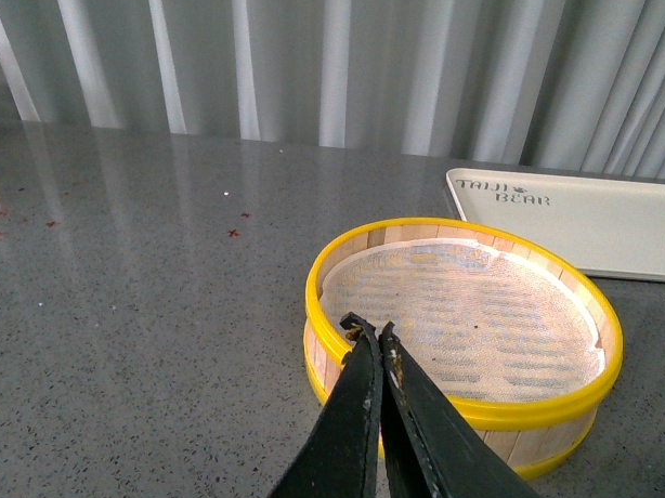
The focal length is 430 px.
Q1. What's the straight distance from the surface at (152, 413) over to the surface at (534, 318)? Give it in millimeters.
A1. 296 mm

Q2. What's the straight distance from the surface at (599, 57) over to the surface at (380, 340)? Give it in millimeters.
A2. 736 mm

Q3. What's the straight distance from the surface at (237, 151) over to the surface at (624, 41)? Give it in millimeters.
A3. 604 mm

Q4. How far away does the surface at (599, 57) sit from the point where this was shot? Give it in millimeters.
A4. 642 mm

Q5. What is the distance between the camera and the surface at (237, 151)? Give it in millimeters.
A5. 733 mm

